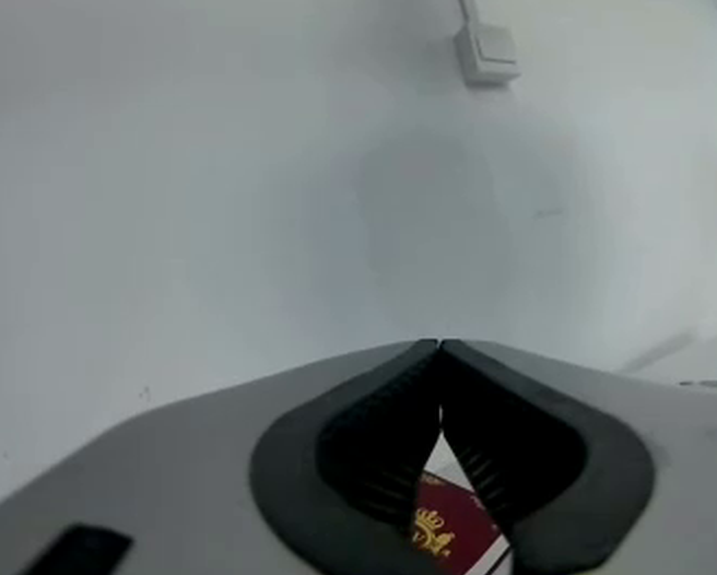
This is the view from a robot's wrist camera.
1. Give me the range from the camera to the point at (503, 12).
About 38.2 cm.
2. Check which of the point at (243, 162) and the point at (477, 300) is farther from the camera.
The point at (477, 300).
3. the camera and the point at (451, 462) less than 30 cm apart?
No.
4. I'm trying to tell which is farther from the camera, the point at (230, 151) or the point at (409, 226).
The point at (409, 226).
